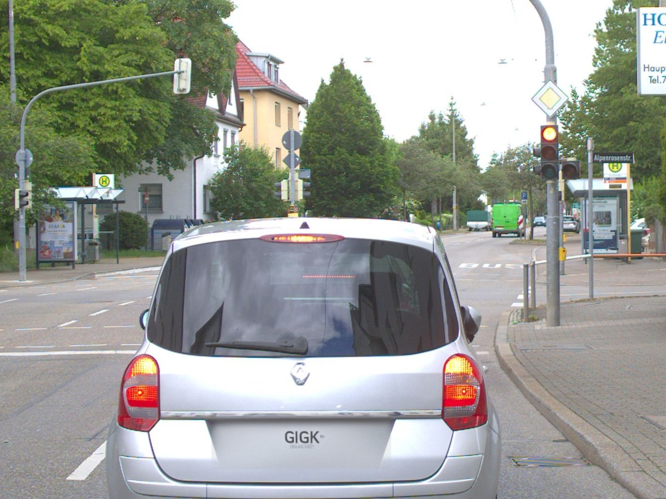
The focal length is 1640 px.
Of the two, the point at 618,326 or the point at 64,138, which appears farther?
the point at 64,138

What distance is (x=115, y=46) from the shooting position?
65262 mm

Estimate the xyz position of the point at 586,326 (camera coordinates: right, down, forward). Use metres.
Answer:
(3.73, 1.13, 23.98)

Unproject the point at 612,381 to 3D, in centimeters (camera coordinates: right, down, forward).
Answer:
(261, 123, 1521)

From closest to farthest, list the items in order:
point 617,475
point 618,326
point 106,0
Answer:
point 617,475
point 618,326
point 106,0

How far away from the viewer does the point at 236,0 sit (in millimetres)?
73565

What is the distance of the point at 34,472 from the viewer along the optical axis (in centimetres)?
1030

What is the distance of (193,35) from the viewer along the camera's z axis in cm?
7154

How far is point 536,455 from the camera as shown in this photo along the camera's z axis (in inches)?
440

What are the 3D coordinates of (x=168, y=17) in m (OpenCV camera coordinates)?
(-7.19, -10.10, 71.85)

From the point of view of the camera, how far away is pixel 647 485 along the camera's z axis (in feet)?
31.2

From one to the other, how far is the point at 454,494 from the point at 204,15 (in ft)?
220

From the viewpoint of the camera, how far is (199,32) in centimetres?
7143

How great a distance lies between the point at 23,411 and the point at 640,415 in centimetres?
509

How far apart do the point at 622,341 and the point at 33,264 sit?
37471 millimetres

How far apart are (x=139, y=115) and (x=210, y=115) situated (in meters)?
7.79

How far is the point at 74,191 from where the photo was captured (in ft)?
177

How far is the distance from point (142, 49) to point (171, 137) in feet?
13.5

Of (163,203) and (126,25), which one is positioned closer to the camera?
(126,25)

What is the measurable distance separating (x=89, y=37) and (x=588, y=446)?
187 feet

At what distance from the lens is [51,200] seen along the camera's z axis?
5325 centimetres

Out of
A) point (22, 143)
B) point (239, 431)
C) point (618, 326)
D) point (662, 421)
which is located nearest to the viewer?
point (239, 431)

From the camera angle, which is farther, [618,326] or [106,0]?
[106,0]
